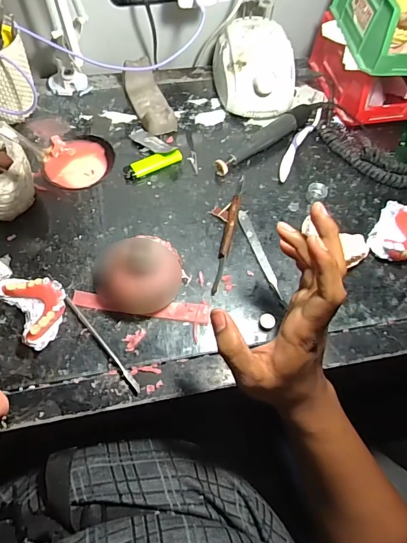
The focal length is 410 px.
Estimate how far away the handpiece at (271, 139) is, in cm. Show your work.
Edge pixels: (216, 171), (327, 102)
True span across the view ≈ 18.4 cm
Span in pixels = √((327 − 216)² + (171 − 102)²) = 131 px
Distance from the camera = focal length × true span / span in pixels = 410 × 18.4 / 131 = 57.6 cm
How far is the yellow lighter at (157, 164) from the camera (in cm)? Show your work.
Edge pixels: (125, 176), (181, 152)
True span across the view ≈ 8.0 cm
Span in pixels = √((181 − 125)² + (176 − 152)²) = 61 px
Distance from the camera = focal length × true span / span in pixels = 410 × 8.0 / 61 = 53.8 cm
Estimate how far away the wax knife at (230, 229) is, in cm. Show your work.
Edge pixels: (238, 181), (218, 286)
True span across the view ≈ 12.7 cm
Span in pixels = √((238 − 218)² + (286 − 181)²) = 107 px
Distance from the camera = focal length × true span / span in pixels = 410 × 12.7 / 107 = 48.7 cm
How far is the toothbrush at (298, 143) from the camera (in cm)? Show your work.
Edge pixels: (320, 107), (279, 181)
True span across the view ≈ 11.8 cm
Span in pixels = √((320 − 279)² + (181 − 107)²) = 85 px
Distance from the camera = focal length × true span / span in pixels = 410 × 11.8 / 85 = 56.9 cm
